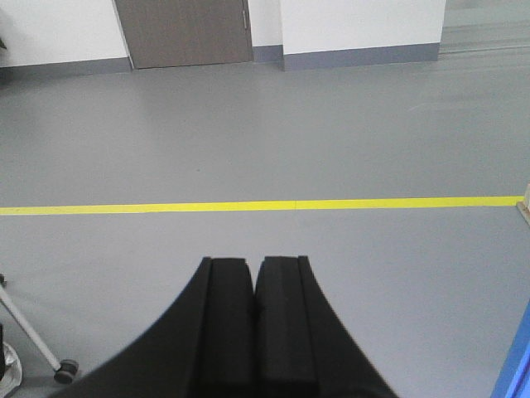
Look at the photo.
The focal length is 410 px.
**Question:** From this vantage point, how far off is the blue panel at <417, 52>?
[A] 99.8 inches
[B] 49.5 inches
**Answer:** A

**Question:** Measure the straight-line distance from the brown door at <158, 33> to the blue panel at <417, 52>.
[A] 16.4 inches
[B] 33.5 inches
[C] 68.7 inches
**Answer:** C

